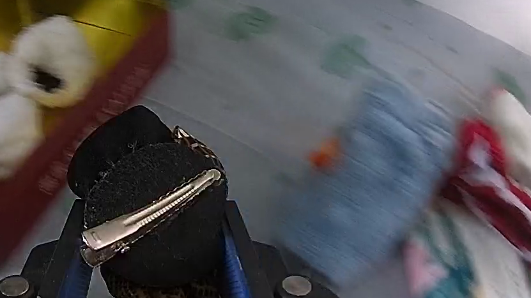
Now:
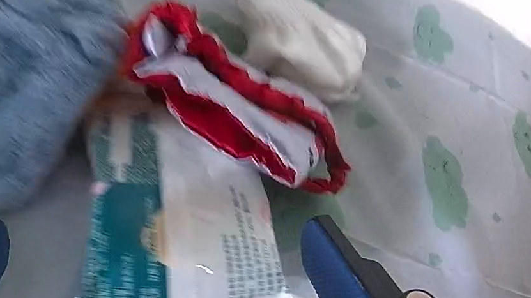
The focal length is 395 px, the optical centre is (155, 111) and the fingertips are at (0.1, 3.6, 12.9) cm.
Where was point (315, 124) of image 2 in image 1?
out of view
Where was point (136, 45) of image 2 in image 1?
[465, 157]
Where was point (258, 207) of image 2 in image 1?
[523, 283]
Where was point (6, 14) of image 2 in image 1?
[390, 119]
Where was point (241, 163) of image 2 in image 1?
[517, 252]
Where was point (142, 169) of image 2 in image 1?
[457, 254]
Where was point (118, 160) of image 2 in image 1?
[441, 246]
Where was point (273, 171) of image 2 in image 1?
out of view
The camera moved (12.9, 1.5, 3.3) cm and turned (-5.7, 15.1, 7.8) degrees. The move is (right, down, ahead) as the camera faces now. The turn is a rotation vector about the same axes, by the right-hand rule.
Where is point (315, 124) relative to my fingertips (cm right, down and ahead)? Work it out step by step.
In image 1: out of view, so can't triangulate
Estimated depth ≈ 16.7 cm
Right of the camera ≈ 7.2 cm
Down from the camera ≈ 0.6 cm
Offset = (right, down, depth) - fingertips = (7.2, 0.6, 16.7) - (0.1, 3.6, 12.9) = (7.1, -3.0, 3.8) cm
Between the fingers? no
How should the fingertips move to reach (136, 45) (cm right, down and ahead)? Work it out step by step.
In image 1: (465, 157)
Lens distortion: too large to triangulate
Estimated depth ≈ 17.0 cm
Right of the camera = (x - centre x) * depth / focal length = (136 - 155) * 17.0 / 395 = -0.8 cm
Down from the camera = (y - centre y) * depth / focal length = (45 - 111) * 17.0 / 395 = -2.8 cm
Offset = (right, down, depth) - fingertips = (-0.8, -2.8, 17.0) - (0.1, 3.6, 12.9) = (-0.9, -6.4, 4.1) cm
Between the fingers? no
